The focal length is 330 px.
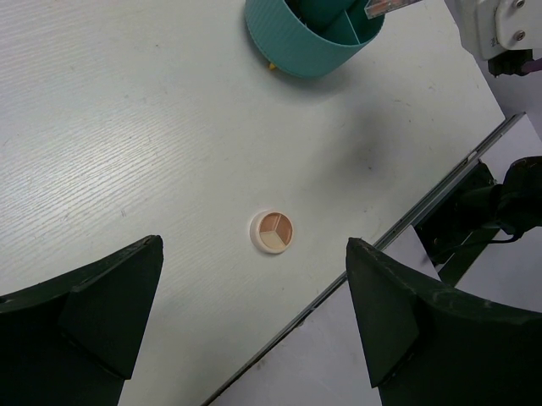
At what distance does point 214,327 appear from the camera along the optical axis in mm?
346

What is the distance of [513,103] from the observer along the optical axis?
63.4cm

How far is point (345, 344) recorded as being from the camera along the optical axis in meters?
0.40

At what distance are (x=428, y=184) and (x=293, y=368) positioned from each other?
1.091ft

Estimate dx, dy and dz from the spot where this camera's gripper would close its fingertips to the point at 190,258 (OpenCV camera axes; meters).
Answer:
(-0.071, 0.038, 0.197)

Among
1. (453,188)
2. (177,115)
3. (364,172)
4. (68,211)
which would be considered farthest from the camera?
(453,188)

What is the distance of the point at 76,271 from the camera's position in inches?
3.90

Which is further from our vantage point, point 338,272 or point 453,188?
point 453,188

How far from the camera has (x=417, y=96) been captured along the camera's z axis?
0.52 meters

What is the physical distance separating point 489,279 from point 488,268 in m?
0.02

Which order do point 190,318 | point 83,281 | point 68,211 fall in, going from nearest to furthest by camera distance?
point 83,281, point 68,211, point 190,318

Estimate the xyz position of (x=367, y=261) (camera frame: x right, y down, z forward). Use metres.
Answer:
(0.036, 0.020, 0.117)

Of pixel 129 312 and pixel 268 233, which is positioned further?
pixel 268 233

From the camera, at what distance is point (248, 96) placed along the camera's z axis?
400 millimetres

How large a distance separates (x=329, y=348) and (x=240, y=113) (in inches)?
11.73

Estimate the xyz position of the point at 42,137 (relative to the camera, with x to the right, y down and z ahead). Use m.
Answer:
(-0.206, -0.064, 0.306)

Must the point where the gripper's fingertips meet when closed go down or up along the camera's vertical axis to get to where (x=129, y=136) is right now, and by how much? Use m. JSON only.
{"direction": "up", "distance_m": 0.088}

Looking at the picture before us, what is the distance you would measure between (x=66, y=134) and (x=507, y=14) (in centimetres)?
35.5

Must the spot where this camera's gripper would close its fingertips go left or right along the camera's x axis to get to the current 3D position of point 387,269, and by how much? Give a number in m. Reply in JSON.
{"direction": "right", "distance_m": 0.043}

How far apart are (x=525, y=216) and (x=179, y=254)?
41.2 cm

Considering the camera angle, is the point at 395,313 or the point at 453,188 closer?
the point at 395,313

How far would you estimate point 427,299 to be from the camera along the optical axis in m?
0.08

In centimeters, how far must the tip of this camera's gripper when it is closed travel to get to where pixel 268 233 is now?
22.1

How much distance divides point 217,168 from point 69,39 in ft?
0.63

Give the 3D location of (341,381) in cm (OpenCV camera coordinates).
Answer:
(9.2, 21.0, 39.4)

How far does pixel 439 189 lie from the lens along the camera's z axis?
0.51 meters

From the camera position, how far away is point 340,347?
1.312ft
